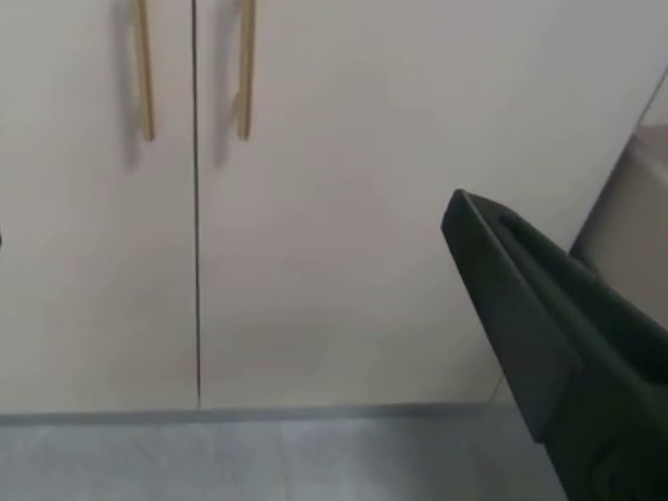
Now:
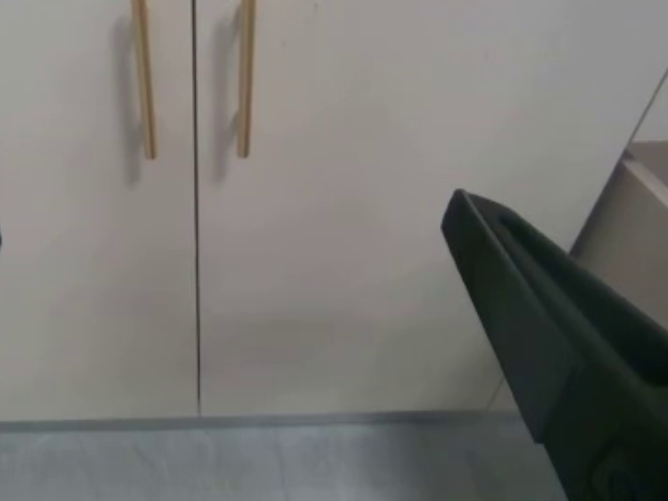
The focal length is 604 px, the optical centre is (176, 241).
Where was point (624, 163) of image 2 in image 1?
[631, 151]
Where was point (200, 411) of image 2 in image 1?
[199, 405]
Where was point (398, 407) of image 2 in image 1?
[401, 401]
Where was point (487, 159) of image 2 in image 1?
[493, 145]
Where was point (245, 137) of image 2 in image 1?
[246, 120]
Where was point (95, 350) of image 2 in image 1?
[93, 342]
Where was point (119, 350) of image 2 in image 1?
[117, 342]
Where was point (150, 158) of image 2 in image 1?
[149, 140]
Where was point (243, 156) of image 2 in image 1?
[244, 138]
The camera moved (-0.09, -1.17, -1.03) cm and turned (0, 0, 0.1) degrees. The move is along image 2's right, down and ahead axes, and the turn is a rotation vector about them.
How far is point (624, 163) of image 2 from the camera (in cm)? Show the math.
Same point in image 1: (631, 151)
Lens distortion: too large to triangulate
Depth by eye ≈ 56.6 cm
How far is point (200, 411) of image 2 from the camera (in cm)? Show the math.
Same point in image 1: (199, 405)
Lens distortion: small
With the camera's turn undone = (199, 405) rotated by (0, 0, -0.1) degrees = (199, 405)
Disparity in y = 405 - 411 = -6 px, too small to triangulate
Depth by eye ≈ 81.3 cm
